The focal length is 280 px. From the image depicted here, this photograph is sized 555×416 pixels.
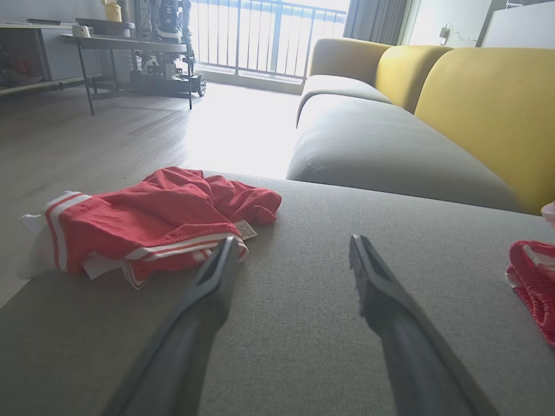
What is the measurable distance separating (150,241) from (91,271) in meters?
0.064

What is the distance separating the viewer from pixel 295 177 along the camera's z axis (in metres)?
0.702

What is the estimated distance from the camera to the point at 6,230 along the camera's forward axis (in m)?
0.872

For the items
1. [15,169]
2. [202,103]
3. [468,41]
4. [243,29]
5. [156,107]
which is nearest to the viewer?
[15,169]

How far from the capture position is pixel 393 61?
2.036 m

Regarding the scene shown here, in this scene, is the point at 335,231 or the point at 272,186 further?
the point at 272,186

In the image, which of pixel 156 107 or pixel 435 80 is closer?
pixel 435 80

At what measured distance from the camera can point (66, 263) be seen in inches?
9.66

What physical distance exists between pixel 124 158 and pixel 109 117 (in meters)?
0.732

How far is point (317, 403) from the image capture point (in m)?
0.179

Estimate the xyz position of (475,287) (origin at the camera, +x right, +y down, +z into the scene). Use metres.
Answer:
(0.202, 0.081, 0.272)

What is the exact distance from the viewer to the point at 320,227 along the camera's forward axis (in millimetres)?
347

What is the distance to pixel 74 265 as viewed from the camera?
244 millimetres

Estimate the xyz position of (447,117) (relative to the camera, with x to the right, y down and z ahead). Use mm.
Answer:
(713, -385, 1159)

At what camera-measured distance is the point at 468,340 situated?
22.0 centimetres

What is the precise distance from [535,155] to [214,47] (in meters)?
3.923

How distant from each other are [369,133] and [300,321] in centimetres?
74.9

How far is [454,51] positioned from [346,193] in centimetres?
131.4

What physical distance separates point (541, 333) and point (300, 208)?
0.927 ft

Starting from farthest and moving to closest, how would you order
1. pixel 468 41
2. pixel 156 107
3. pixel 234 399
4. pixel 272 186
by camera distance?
1. pixel 156 107
2. pixel 468 41
3. pixel 272 186
4. pixel 234 399

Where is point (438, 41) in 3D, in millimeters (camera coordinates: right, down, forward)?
(1216, -1266, 2088)

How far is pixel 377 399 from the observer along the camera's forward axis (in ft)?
0.598

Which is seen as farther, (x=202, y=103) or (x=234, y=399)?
(x=202, y=103)
